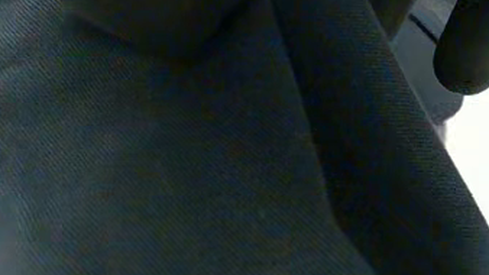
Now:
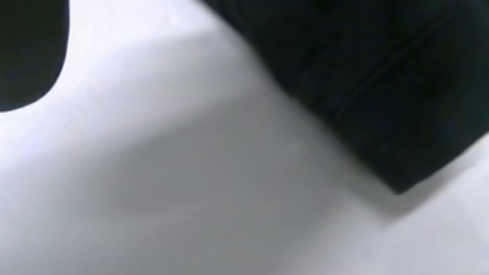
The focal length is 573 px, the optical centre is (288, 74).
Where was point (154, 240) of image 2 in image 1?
out of view
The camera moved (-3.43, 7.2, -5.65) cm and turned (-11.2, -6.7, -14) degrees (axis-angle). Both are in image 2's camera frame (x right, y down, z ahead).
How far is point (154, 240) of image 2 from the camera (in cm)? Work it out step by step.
In image 1: out of view, so can't triangulate
Depth by eye ≈ 18.3 cm
